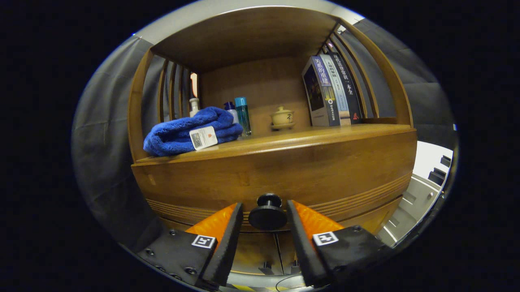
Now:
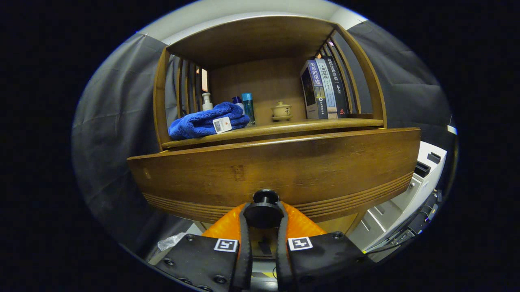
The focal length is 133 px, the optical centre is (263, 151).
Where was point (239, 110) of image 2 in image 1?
[228, 117]
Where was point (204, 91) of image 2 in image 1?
[194, 96]
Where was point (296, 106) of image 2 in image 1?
[299, 112]
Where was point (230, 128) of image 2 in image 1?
[215, 142]
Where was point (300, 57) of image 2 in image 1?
[301, 56]
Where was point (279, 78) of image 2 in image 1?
[278, 79]
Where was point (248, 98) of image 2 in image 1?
[242, 103]
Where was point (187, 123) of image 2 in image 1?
[152, 137]
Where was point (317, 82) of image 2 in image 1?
[325, 82]
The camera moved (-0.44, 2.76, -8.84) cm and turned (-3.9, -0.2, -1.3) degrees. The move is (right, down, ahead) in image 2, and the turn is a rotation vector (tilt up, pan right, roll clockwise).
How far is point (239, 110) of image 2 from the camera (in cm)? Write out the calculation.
Match in image 1: (228, 117)
Lens distortion: too large to triangulate
Depth by eye ≈ 34.9 cm
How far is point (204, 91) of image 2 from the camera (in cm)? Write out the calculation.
Match in image 1: (194, 96)
Lens distortion: too large to triangulate
Depth by eye ≈ 53.9 cm
